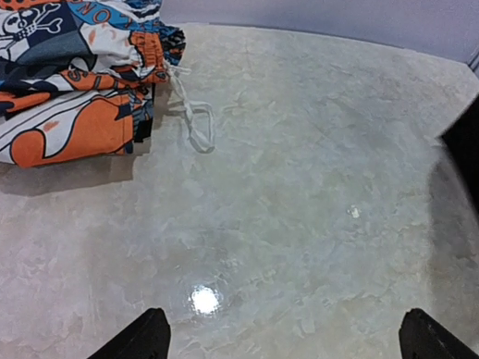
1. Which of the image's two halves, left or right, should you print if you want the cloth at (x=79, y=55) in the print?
left
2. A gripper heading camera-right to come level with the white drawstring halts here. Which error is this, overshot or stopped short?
overshot
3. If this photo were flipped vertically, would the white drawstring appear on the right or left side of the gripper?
left
